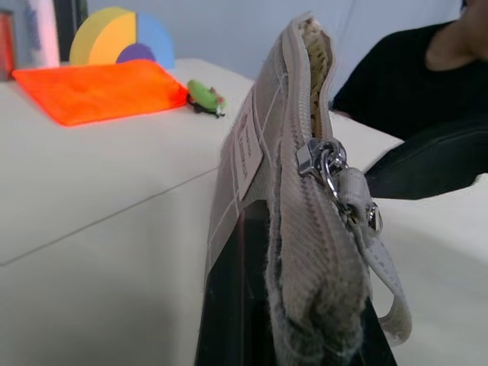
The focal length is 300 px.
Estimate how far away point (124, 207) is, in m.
0.241
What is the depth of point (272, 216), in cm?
7.2
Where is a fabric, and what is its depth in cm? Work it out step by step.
Pixel: (95, 93)
Endpoints: (32, 99), (183, 86)
Size in the image = √((183 - 32)² + (99 - 86)²) = 152 px
Real size ≈ 20.0 cm
Distance from the camera = focal length · real size / size in the image = 300 · 20.0 / 152 = 39.5 cm
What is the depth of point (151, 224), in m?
0.231
